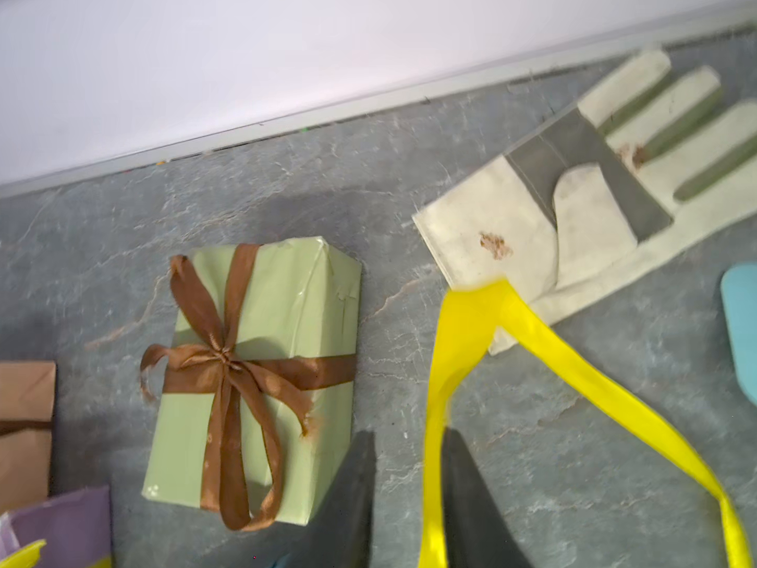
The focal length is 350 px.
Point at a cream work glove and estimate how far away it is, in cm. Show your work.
Position in the image: (578, 209)
Edges: (564, 110), (652, 269)
Span in pixels = sqrt((652 - 564)^2 + (269 - 110)^2) = 182 px
True span: about 13.9 cm
Distance from the camera = focal length * true span / span in pixels = 350 * 13.9 / 182 = 26.7 cm
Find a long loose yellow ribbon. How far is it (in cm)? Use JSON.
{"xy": [578, 373], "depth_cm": 25.1}
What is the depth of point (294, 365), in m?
0.236
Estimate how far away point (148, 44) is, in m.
0.321
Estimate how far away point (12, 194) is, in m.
0.480
